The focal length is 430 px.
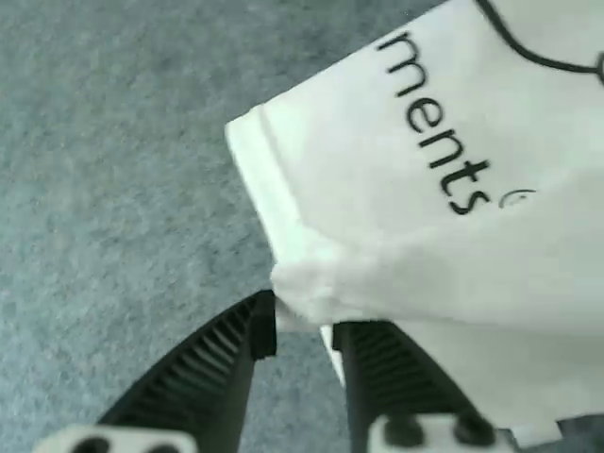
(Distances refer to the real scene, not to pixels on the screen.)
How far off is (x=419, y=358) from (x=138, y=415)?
6.1cm

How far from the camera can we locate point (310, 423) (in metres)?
0.153

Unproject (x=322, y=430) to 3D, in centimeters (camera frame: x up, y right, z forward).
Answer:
(-7.4, 1.0, 15.2)

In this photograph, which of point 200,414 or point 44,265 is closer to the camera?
point 200,414

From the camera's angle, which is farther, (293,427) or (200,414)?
(293,427)

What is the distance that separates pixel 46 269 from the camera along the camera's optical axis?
173 millimetres

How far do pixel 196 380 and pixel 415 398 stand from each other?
0.150 ft

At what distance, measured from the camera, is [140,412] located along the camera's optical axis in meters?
0.083

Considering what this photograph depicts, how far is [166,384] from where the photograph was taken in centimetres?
9.1

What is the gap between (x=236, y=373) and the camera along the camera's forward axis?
98mm

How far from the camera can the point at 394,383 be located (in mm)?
91

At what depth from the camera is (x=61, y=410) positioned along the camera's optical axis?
175mm

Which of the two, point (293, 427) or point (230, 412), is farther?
point (293, 427)

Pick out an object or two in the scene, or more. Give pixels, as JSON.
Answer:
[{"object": "white shirt", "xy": [444, 254]}]

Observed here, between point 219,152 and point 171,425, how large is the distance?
0.096 metres

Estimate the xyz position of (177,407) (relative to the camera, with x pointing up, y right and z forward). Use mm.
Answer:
(-36, -23, 85)

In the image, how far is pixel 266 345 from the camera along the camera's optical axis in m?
0.124

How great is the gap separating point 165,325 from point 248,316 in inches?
2.27
